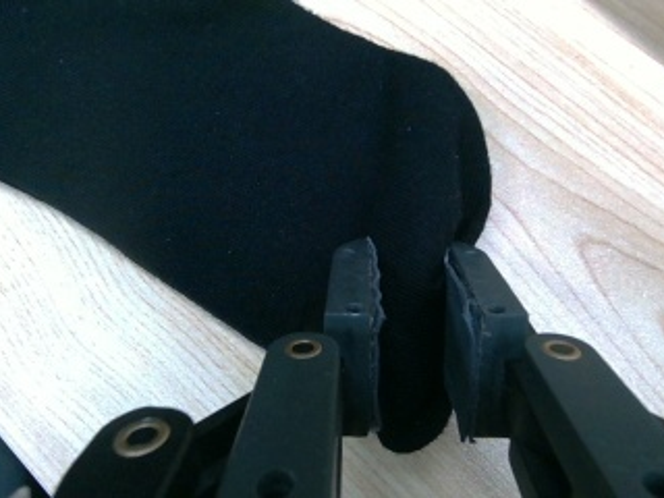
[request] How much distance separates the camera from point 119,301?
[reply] ~11.8 cm.
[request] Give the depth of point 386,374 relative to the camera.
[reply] ~8.7 cm.
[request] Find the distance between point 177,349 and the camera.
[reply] ~11.5 cm.
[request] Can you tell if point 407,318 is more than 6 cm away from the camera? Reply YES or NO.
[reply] YES.
